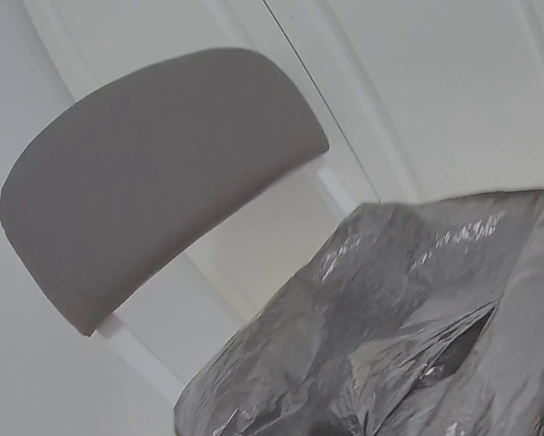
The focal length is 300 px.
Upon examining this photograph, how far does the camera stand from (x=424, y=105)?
1.368 ft

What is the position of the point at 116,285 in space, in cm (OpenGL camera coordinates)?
(-15.6, -5.9, -29.4)

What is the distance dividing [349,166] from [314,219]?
0.351ft

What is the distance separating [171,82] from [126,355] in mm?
300

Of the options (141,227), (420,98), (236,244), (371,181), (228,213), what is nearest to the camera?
(141,227)

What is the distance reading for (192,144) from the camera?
35.2 centimetres

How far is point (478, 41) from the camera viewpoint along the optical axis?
355 mm

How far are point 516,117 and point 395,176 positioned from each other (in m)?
0.221

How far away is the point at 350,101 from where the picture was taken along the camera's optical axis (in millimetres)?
452

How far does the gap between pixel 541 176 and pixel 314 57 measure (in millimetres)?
419

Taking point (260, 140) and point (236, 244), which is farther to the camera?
point (236, 244)

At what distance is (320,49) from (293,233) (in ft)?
1.004

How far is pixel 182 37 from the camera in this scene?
0.491 m

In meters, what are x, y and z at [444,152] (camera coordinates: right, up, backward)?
(0.264, 0.116, -0.430)

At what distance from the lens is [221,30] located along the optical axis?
0.470 metres

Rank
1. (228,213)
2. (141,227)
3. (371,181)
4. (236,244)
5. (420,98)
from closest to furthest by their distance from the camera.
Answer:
(141,227) → (228,213) → (420,98) → (371,181) → (236,244)

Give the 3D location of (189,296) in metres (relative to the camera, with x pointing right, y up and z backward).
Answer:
(-0.186, -0.163, -0.666)

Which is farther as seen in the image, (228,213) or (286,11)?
(286,11)

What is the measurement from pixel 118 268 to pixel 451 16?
521 millimetres

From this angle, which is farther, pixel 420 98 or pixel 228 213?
pixel 420 98

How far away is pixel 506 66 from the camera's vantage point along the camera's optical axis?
35.1cm

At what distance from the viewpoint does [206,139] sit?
0.359 metres

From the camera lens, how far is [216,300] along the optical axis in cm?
68.7
